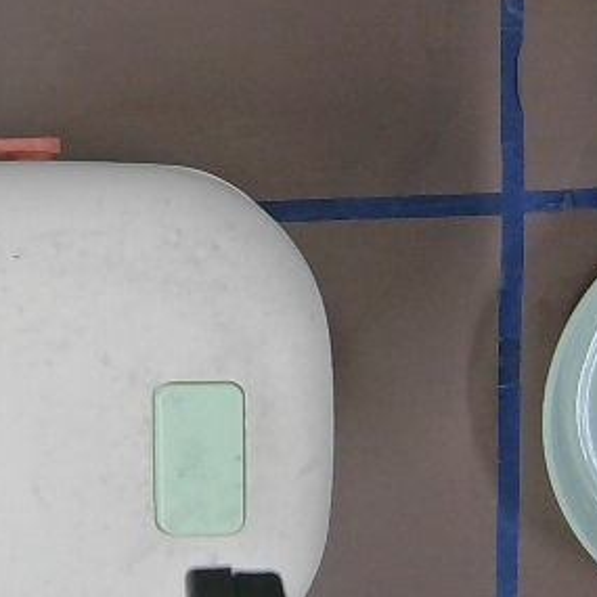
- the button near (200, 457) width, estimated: 1.0 inches
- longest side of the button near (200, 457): 1.7 inches
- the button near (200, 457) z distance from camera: 10.6 inches
